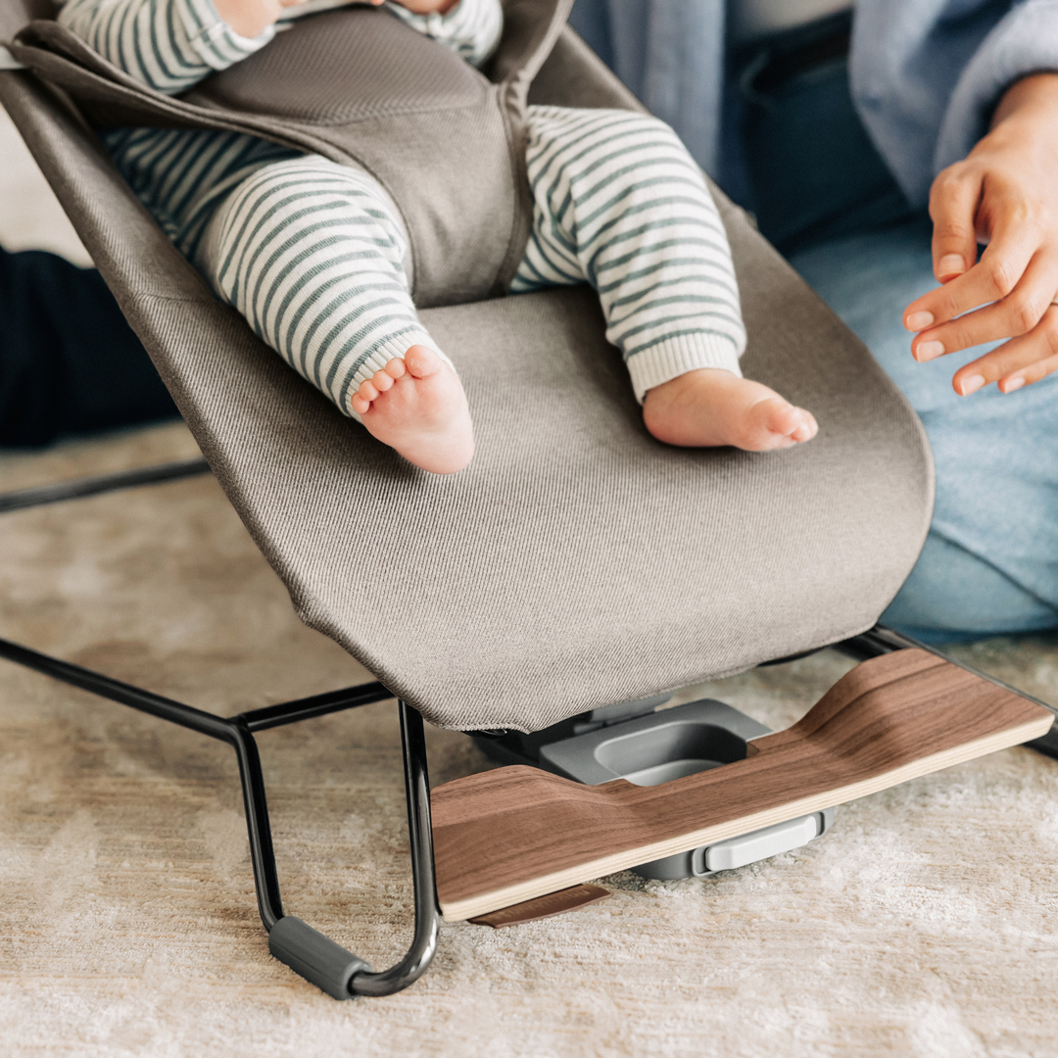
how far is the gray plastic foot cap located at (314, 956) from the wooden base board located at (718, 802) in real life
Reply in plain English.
The distance from the wooden base board located at (718, 802) to the gray plastic foot cap located at (314, 956) is 8.1 inches.
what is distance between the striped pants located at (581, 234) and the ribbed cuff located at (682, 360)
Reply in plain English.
The distance from the striped pants located at (581, 234) to the ribbed cuff located at (682, 360) is 4.0 inches.
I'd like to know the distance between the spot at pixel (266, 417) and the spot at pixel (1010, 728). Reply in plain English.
The spot at pixel (266, 417) and the spot at pixel (1010, 728) are 15.8 inches apart.
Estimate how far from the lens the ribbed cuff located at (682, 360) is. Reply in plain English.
From the lens, the ribbed cuff located at (682, 360) is about 34.5 inches away.
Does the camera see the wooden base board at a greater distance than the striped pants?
no
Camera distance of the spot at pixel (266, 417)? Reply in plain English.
The camera is separated from the spot at pixel (266, 417) by 32.5 inches.
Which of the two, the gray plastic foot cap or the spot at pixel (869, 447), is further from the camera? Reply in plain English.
In terms of distance to the camera, between the gray plastic foot cap and the spot at pixel (869, 447) the larger belongs to the spot at pixel (869, 447).
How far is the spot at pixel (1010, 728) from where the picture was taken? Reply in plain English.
The spot at pixel (1010, 728) sits 31.5 inches from the camera.
